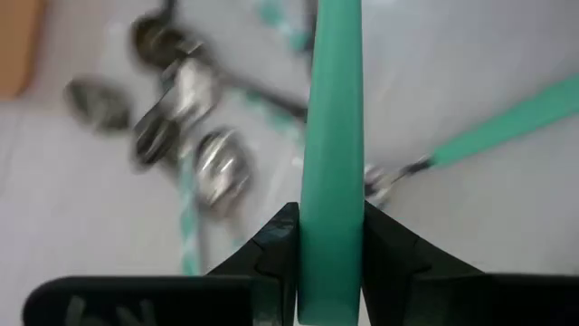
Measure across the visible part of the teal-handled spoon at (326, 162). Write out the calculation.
Actual size ≈ 1.8 cm
Edges: (304, 162), (363, 163)
Size in the image = √((363 − 304)² + (163 − 162)²) = 59 px
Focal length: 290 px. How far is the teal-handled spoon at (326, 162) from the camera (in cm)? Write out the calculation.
Depth = focal length × actual size ÷ size in the image = 290 × 1.8 ÷ 59 = 8.8 cm
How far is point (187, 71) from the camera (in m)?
0.23
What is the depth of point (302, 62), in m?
0.22
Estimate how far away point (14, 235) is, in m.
0.30
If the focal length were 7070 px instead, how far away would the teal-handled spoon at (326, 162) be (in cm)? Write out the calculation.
Depth = focal length × actual size ÷ size in the image = 7070 × 1.8 ÷ 59 = 215.7 cm
